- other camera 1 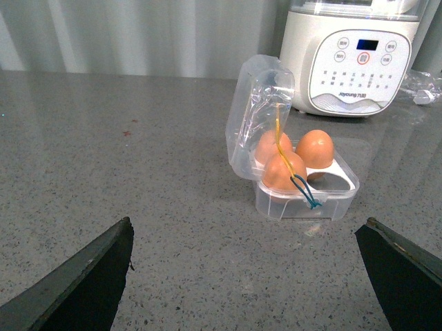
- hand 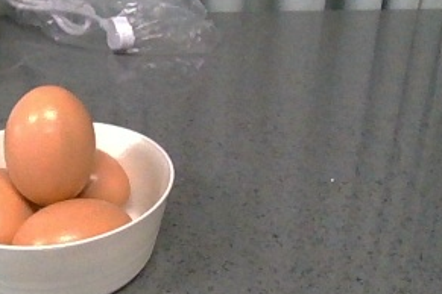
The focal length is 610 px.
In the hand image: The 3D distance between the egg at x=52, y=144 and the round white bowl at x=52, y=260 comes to 5.4 cm.
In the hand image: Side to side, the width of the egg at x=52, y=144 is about 4.3 cm.
